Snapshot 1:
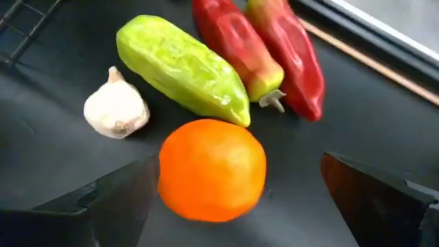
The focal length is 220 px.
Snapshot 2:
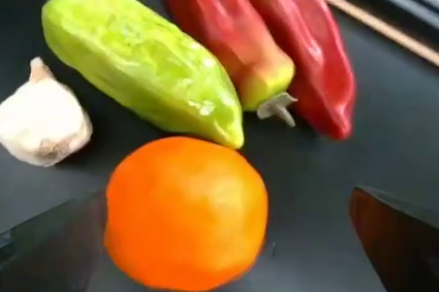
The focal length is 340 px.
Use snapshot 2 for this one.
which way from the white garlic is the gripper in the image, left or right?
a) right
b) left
a) right
